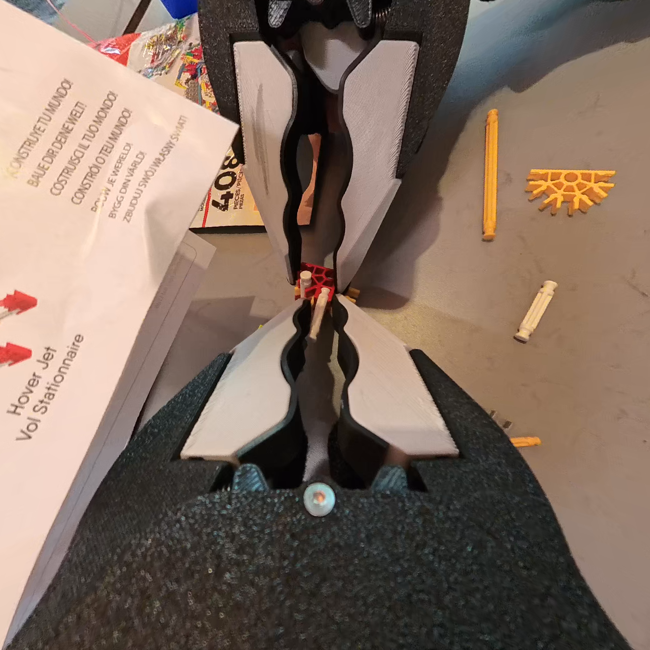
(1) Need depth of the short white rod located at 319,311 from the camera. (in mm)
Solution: 137 millimeters
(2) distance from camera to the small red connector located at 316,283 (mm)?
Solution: 146 millimeters
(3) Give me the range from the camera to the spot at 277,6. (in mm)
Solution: 93 millimeters
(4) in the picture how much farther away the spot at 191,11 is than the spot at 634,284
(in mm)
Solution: 154 millimeters
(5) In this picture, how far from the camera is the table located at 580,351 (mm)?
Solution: 125 millimeters
